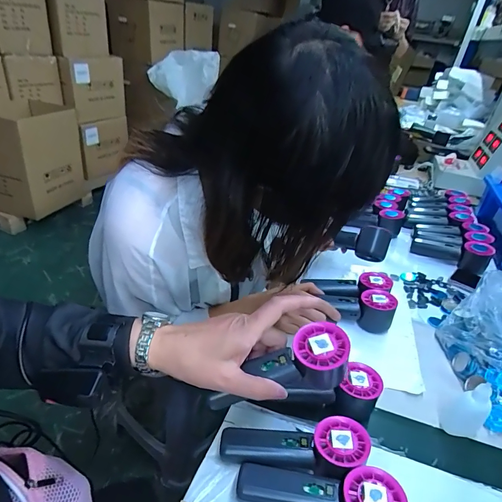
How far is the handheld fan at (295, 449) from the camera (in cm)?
39.1
